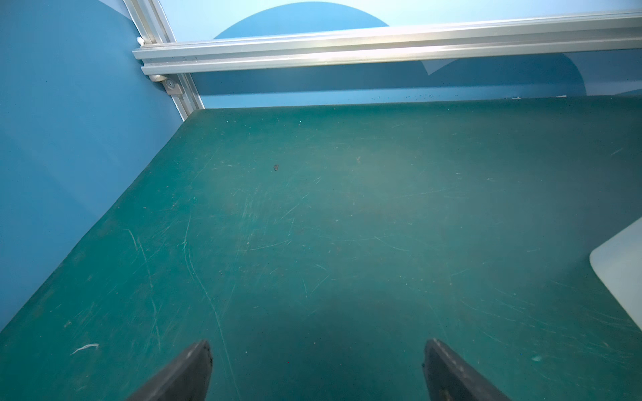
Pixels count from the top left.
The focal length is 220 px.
### the depth at point (131, 247)? (Unit: inches) Round it. Leave out the unit.
9

### I'd like to know the distance between point (166, 44) and point (567, 116). (Unit: inches) Round it. Leave out the unit.
22

### How far away does point (116, 41) sit from the point where this was shot? (Unit: inches) Round it. Leave out the unit.
12

